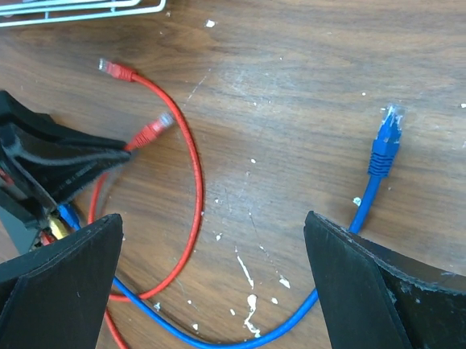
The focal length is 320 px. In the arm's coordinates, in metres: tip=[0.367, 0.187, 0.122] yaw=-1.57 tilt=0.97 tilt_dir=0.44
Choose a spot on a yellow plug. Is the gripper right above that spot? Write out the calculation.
Yellow plug: pixel (60, 227)
Where the gripper would land: (286, 200)
Gap right in the picture ≈ -0.268 m
Gap up in the picture ≈ -0.045 m
Picture right, in the arm's axes = (cos(yaw), sin(yaw)) = (cos(-1.57), sin(-1.57)) = (0.001, -1.000)
Picture up, in the arm's axes = (-sin(yaw), cos(yaw)) = (1.000, 0.001)
Move = gap right × picture right + gap up × picture up = -0.268 × (0.001, -1.000) + (-0.045) × (1.000, 0.001) = (-0.045, 0.268) m
Goal = tip + move = (0.367, 0.187) + (-0.045, 0.268) = (0.322, 0.455) m
Length of the move = √((-0.045)² + 0.268²) = 0.272 m
Lined up (within 0.02 m)? 0.272 ≥ 0.02, so no
